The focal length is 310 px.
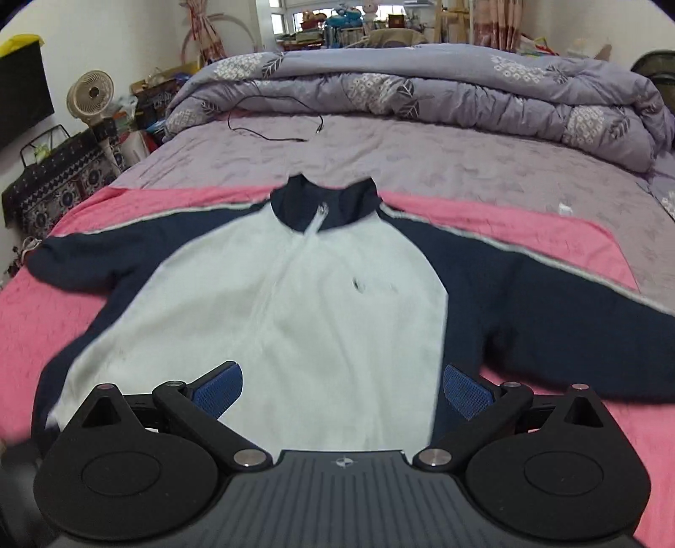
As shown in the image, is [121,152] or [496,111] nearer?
[496,111]

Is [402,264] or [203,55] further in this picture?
[203,55]

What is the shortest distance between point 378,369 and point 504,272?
19.3 cm

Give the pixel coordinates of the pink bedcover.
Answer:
[37, 312]

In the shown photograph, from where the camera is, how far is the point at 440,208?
48.7 cm

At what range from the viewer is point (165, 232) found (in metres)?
0.439

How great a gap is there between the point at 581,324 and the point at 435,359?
6.85 inches

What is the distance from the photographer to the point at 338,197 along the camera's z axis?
496 mm

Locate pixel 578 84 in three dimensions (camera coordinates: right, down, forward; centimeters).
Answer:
(70.3, -62.0, 59.3)

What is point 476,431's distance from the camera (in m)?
0.064

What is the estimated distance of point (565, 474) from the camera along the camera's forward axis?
4.2 cm

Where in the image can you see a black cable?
(268,139)

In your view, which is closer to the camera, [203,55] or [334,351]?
[334,351]

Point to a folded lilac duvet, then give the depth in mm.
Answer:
(422, 84), 728 mm

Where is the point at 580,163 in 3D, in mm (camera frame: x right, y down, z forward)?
(632, -340, 620)

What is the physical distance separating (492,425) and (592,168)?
90.5cm

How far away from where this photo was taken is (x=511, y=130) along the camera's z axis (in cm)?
73.4

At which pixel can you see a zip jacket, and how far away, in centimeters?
(337,303), 31.9 centimeters

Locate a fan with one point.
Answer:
(90, 94)

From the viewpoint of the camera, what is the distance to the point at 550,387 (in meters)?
0.229

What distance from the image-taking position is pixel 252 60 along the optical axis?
83.6 centimetres

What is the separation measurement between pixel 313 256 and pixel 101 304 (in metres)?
0.321
